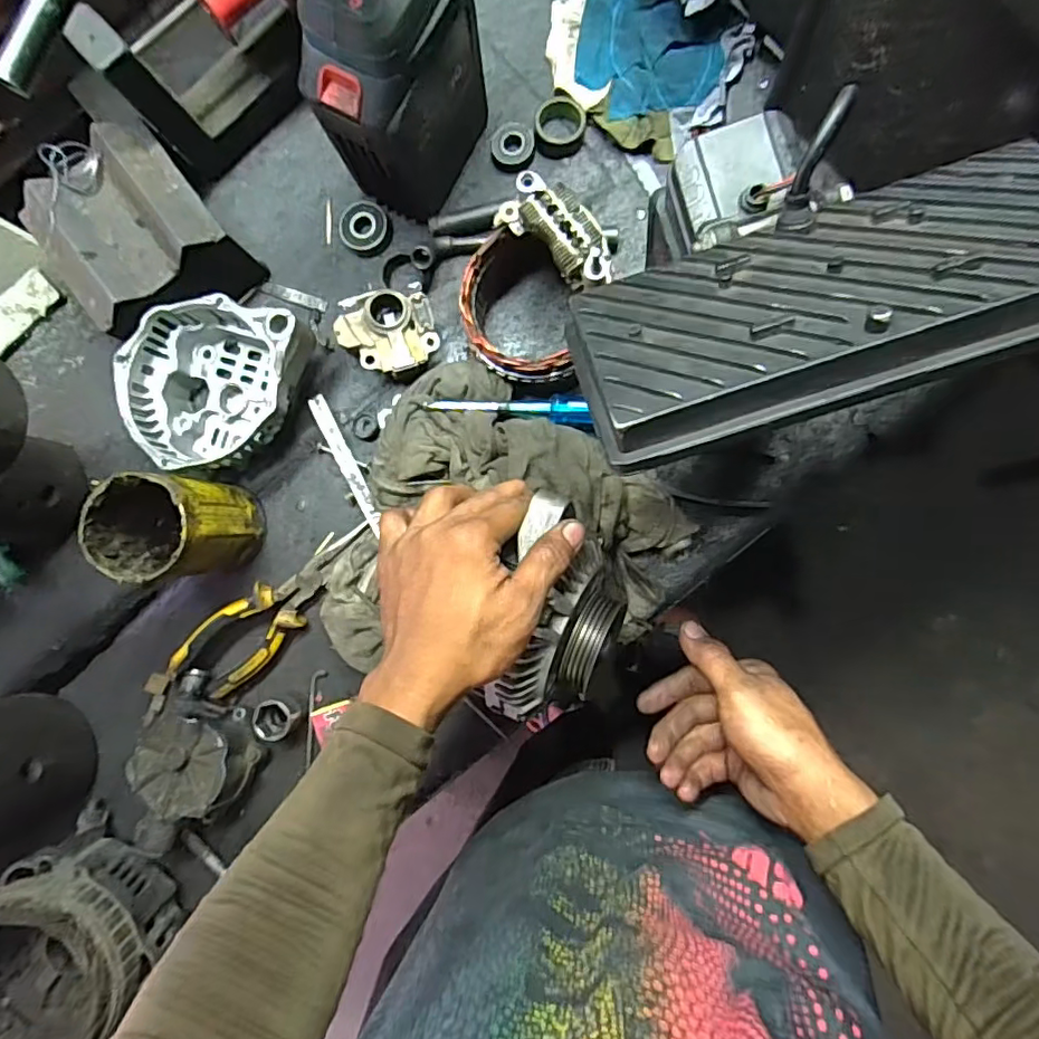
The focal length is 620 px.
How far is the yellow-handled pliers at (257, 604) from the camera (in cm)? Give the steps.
Edges: (367, 524), (209, 683)
Actual size across the view ≈ 18.1 cm
Apparent size = √((367 − 209)² + (683 − 524)²) = 224 px
Depth = focal length × actual size / apparent size = 620 × 18.1 / 224 = 50.1 cm
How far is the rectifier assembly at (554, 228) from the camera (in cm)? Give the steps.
Edges: (508, 200), (610, 282)
Actual size across the view ≈ 8.7 cm
Apparent size = √((610 − 508)² + (282 − 200)²) = 131 px
Depth = focal length × actual size / apparent size = 620 × 8.7 / 131 = 41.2 cm
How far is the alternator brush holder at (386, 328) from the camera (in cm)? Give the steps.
Edges: (332, 334), (439, 334)
Actual size across the view ≈ 8.5 cm
Apparent size = 439 − 332 = 107 px
Depth = focal length × actual size / apparent size = 620 × 8.5 / 107 = 49.3 cm
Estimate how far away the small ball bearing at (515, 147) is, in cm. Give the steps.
Edges: (512, 123), (512, 172)
Actual size across the view ≈ 4.0 cm
Apparent size = 172 − 123 = 49 px
Depth = focal length × actual size / apparent size = 620 × 4.0 / 49 = 50.6 cm
